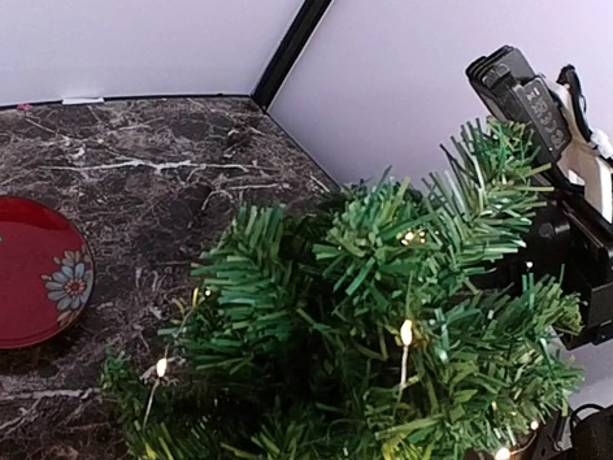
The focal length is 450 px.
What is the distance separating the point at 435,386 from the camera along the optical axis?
132 millimetres

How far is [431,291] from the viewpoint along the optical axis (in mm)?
147

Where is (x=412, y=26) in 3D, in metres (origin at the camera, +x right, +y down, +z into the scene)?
(0.167, -0.323, 0.645)

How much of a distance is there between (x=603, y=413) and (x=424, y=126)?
48.3 cm

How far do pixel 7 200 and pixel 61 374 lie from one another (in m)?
0.17

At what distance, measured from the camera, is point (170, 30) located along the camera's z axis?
22.99 inches

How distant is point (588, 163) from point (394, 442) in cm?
14.8

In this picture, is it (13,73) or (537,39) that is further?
(537,39)

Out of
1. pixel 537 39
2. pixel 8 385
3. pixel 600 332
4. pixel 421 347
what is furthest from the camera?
pixel 537 39

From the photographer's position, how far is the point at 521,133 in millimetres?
168

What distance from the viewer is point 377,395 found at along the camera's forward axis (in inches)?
5.20

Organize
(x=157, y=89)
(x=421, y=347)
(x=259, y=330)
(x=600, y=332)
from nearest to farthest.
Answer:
(x=421, y=347) → (x=259, y=330) → (x=600, y=332) → (x=157, y=89)

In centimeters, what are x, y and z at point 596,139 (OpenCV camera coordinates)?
(12.3, -3.9, 15.9)

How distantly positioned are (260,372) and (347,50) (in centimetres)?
67.8

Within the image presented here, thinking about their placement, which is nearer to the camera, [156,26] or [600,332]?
[600,332]

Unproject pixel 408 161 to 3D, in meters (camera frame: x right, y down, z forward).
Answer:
(0.164, -0.110, 0.702)

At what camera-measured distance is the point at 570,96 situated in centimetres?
16.0

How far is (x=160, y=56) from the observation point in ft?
1.99

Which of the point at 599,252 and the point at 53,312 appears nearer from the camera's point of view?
the point at 599,252

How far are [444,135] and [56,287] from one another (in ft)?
1.85

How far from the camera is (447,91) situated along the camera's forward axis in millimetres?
636

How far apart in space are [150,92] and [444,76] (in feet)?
1.50

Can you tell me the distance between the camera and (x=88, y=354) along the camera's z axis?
31.3 cm
